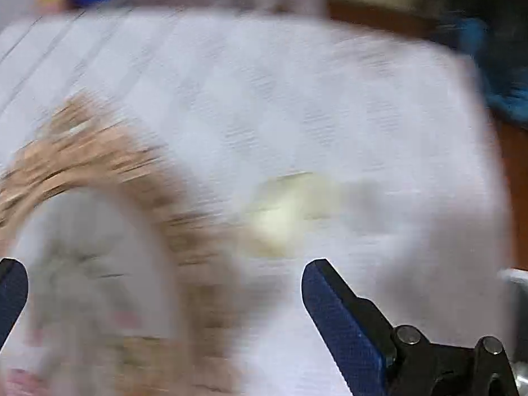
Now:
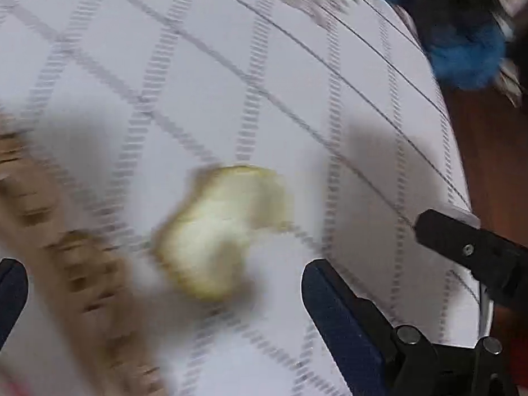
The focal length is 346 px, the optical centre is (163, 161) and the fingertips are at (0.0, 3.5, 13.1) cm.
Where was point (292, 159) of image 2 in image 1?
[355, 176]
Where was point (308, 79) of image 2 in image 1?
[371, 117]
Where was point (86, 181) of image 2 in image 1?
[200, 182]
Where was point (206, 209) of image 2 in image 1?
[285, 205]
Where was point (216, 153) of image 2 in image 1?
[298, 167]
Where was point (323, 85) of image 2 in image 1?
[383, 123]
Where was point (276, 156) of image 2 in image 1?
[343, 172]
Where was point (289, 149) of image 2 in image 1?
[353, 168]
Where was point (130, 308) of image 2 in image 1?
[218, 266]
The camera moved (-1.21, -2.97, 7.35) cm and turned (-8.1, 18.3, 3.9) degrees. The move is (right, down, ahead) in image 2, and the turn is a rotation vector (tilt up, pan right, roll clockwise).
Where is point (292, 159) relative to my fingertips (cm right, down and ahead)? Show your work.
Match in image 1: (355, 176)
Lens distortion: too large to triangulate
Depth by eye ≈ 17.9 cm
Right of the camera ≈ 7.0 cm
Down from the camera ≈ -0.1 cm
From the fingertips = (right, down, depth) - fingertips = (7.0, -0.1, 17.9) - (0.0, 3.5, 13.1) = (7.0, -3.6, 4.8) cm
Would closing now pinch that exact spot? no
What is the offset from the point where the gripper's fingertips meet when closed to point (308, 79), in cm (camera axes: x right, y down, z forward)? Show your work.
Match in image 1: (371, 117)
Lens distortion: too large to triangulate
Depth by eye ≈ 20.1 cm
Right of the camera ≈ 9.2 cm
Down from the camera ≈ -5.2 cm
From the fingertips = (right, down, depth) - fingertips = (9.2, -5.2, 20.1) - (0.0, 3.5, 13.1) = (9.2, -8.7, 7.0) cm
Would closing now pinch that exact spot? no
